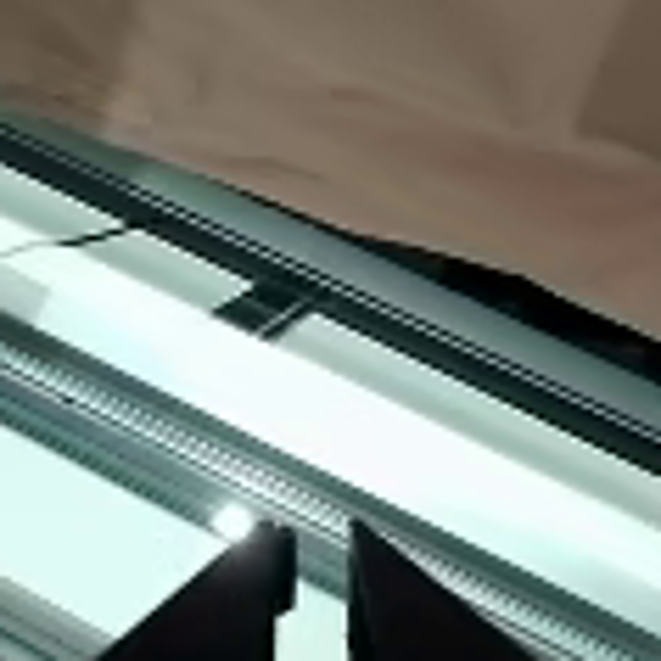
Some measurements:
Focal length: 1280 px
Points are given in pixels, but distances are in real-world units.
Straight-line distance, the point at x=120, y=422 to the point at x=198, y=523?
That's roughly 1.4 inches.
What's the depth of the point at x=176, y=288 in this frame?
The point at x=176, y=288 sits about 13.3 inches away.
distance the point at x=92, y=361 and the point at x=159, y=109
About 2.8 inches, straight-line.
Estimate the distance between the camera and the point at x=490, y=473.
Roughly 13.2 inches.
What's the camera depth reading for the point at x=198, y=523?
Close to 13.7 inches.
